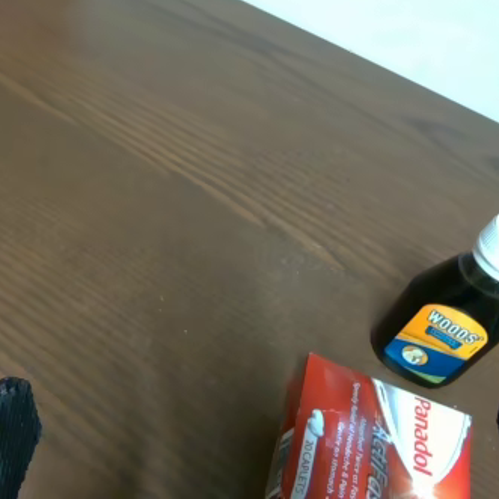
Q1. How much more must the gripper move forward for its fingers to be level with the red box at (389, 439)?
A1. about 83mm

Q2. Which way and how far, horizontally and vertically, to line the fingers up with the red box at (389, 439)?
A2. 59mm to the right, 107mm down

